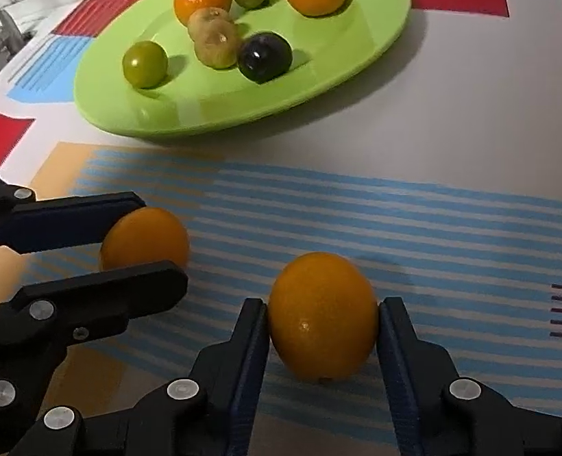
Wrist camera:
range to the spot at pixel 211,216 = 17 centimeters.
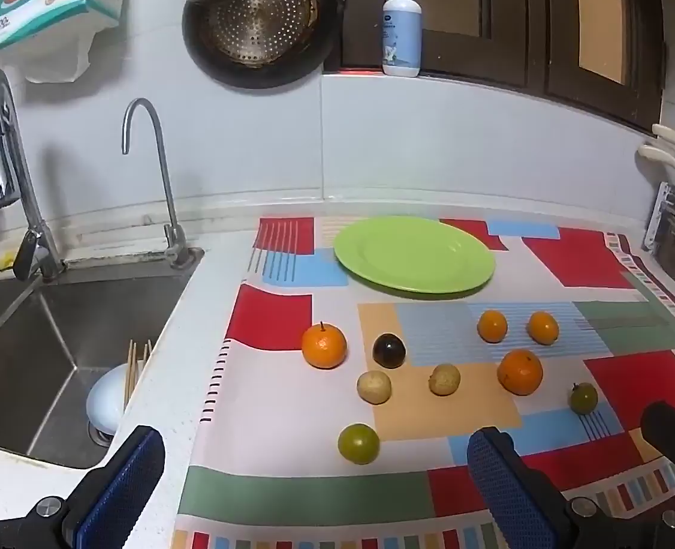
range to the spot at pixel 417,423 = 27 centimeters.
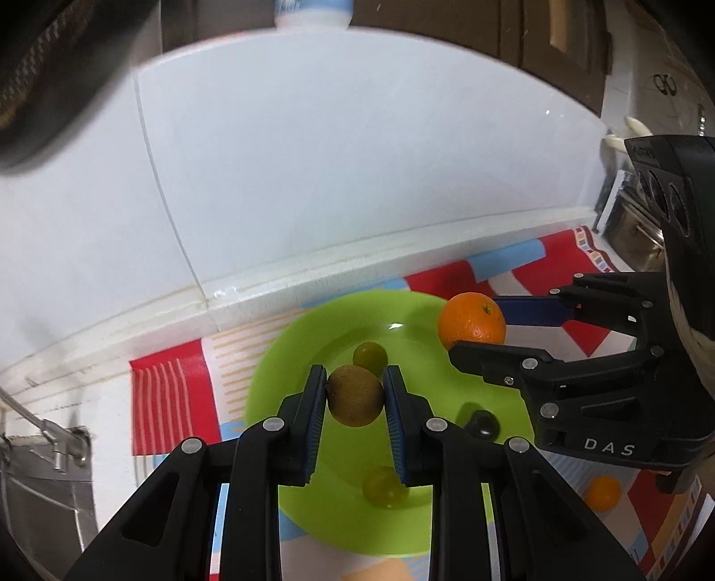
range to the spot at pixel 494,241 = 30 centimeters.
